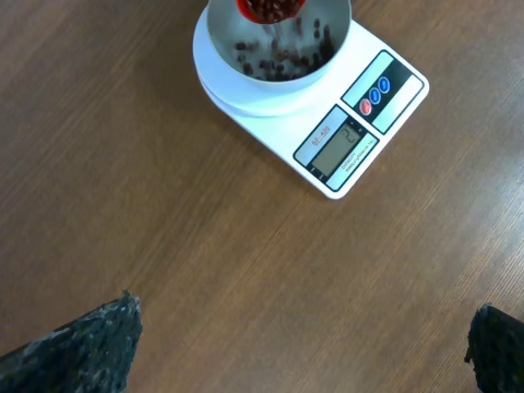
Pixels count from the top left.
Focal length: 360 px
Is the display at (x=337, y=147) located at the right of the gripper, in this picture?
yes
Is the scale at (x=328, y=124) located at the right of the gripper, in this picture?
yes
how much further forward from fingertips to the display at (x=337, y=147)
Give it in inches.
It's 10.1 inches.
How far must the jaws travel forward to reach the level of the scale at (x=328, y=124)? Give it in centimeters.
26.6 centimeters from the fingertips.
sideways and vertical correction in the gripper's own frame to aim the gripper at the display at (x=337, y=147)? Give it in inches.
It's 1.0 inches to the right and 1.4 inches down.
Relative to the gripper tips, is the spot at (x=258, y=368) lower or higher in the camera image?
In the camera image, the spot at (x=258, y=368) appears lower than the gripper tips.
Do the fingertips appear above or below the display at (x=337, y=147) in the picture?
The fingertips appear below the display at (x=337, y=147) in the picture.
